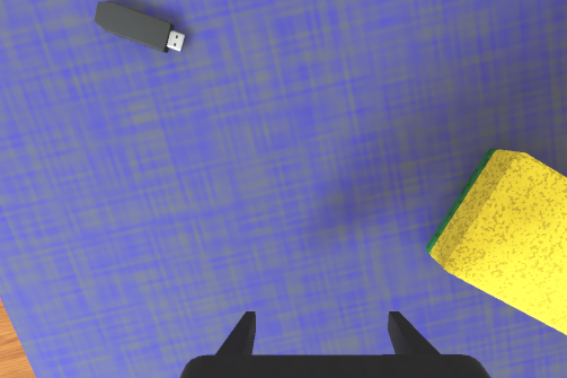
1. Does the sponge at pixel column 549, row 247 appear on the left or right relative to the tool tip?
right
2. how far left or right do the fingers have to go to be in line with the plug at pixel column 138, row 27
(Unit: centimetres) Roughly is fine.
left: 9
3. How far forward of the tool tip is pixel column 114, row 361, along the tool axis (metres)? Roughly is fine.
0.03
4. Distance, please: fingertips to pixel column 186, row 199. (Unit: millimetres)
95
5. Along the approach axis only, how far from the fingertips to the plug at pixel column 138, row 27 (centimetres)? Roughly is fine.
3
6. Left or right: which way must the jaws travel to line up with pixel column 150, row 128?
left
